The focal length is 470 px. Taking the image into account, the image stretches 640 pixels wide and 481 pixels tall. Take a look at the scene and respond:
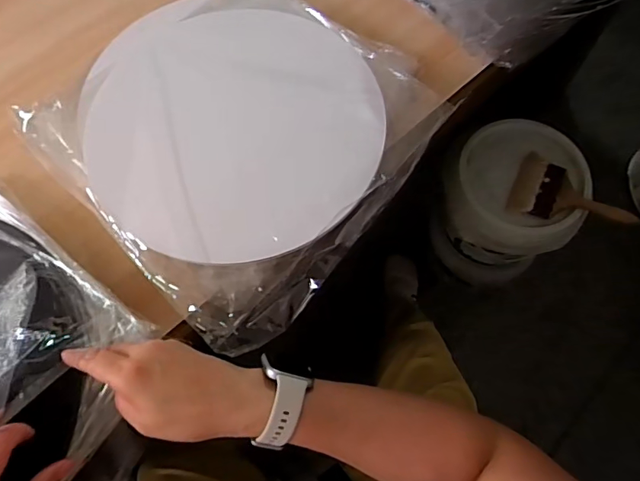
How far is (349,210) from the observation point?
0.44 meters

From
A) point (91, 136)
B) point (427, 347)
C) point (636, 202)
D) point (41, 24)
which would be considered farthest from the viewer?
point (636, 202)

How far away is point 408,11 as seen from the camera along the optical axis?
0.58m

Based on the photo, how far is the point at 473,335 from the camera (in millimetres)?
1229

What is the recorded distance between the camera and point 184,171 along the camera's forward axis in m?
0.46

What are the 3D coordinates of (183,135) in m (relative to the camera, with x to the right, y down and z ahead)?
(-0.138, -0.107, 0.478)

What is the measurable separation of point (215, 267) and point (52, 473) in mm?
193

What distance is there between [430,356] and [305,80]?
0.47 metres

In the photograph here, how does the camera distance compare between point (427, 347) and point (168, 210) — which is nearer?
point (168, 210)

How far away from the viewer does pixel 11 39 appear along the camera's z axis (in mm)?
600

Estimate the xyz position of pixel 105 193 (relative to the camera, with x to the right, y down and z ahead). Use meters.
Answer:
(-0.209, -0.046, 0.463)

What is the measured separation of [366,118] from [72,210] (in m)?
0.32

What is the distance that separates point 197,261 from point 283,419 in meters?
0.17

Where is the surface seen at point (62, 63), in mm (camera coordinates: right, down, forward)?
(-316, -217, 581)

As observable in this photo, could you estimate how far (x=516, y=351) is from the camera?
1.21 m

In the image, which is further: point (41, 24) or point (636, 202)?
point (636, 202)

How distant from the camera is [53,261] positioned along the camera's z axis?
414 mm

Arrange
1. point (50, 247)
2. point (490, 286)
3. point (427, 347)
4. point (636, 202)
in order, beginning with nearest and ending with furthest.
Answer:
point (50, 247) < point (427, 347) < point (490, 286) < point (636, 202)

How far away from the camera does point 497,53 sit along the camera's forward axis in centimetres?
53.2

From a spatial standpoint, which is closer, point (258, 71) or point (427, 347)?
point (258, 71)

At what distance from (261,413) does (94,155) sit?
1.031 feet

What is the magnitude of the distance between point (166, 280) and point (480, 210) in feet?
2.06

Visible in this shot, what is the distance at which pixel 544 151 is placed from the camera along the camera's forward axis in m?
0.95
